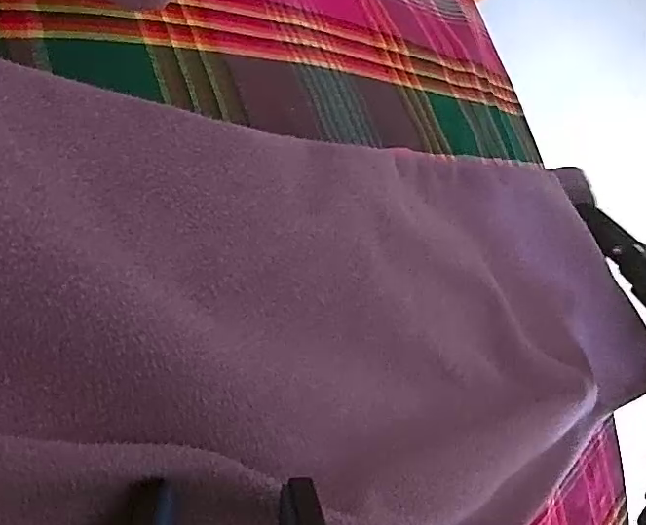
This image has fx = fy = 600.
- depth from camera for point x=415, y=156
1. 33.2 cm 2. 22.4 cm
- 2
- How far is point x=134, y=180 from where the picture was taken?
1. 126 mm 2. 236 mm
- 1
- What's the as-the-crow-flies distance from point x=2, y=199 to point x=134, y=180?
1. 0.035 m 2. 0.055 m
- 1
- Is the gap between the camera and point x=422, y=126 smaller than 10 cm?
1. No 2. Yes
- 1
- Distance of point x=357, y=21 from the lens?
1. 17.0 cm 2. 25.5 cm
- 2
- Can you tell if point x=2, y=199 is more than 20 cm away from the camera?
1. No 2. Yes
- 1
